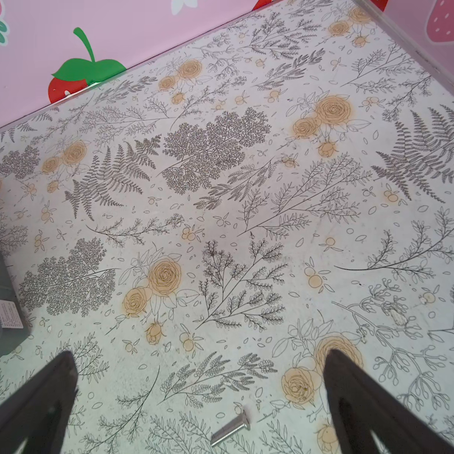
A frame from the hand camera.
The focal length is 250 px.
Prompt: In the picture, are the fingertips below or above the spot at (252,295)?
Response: The fingertips appear below the spot at (252,295) in the picture.

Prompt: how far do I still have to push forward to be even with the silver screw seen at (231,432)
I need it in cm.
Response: Roughly 6 centimetres.

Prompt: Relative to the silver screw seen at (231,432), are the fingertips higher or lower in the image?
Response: The fingertips are higher in the image.

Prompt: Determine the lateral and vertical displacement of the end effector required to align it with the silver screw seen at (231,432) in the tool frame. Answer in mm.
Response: Go 26 millimetres to the right and 161 millimetres down.

